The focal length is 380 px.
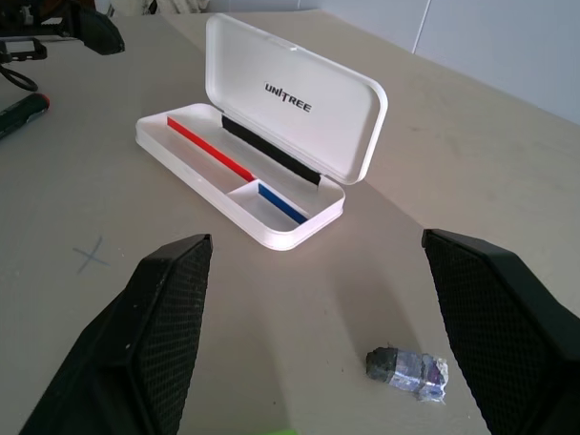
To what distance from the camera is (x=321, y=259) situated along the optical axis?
257 mm

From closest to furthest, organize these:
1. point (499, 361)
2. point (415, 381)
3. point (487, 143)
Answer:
point (499, 361) < point (415, 381) < point (487, 143)

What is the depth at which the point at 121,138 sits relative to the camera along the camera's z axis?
0.341 meters

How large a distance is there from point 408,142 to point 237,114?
188 millimetres

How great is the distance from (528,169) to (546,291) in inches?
15.87

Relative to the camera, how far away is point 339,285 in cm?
24.1

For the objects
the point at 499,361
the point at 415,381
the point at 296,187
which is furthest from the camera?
the point at 296,187

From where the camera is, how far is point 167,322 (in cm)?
6.9

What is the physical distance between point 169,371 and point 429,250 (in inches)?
2.74

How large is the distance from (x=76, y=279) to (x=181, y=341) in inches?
7.26

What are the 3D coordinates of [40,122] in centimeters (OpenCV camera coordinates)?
(-23.0, -8.8, 34.2)

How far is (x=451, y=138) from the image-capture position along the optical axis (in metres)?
0.431

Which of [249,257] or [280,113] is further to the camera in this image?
[280,113]

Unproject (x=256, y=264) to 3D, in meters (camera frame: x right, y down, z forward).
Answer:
(-0.022, 0.031, 0.249)

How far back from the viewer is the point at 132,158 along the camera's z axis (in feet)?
1.052

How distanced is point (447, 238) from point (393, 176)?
272mm

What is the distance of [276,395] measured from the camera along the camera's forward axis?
183 millimetres

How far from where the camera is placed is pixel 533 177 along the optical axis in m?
0.392

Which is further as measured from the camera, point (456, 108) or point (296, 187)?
point (456, 108)

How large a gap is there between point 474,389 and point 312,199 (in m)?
0.236

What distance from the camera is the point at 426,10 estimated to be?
65.2cm

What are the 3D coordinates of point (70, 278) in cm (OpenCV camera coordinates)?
(-13.3, 3.7, 22.5)

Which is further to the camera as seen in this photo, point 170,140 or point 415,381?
point 170,140
